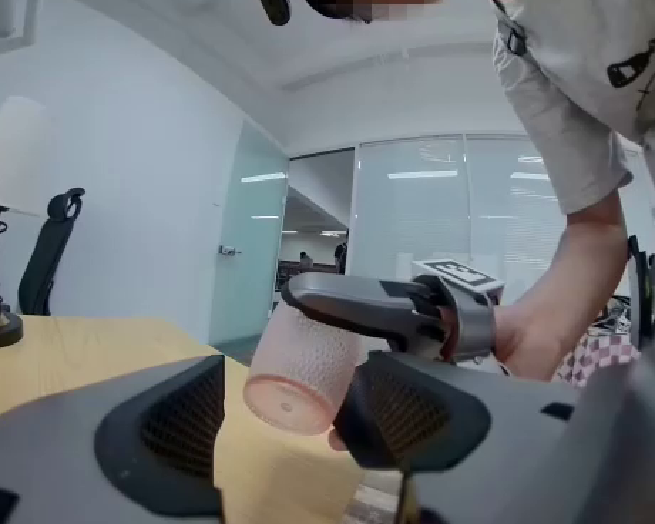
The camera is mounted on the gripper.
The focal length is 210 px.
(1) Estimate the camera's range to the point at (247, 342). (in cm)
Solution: It's roughly 210.6 centimeters from the lens.
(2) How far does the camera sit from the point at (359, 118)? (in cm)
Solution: The point at (359, 118) sits about 205.9 centimeters away.
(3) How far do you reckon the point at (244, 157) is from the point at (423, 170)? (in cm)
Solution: Just about 171.2 centimeters.
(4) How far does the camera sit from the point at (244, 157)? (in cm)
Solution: Looks like 187.3 centimeters.
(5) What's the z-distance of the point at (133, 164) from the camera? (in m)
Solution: Somewhere near 0.957 meters.
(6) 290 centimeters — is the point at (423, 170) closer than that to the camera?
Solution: Yes.
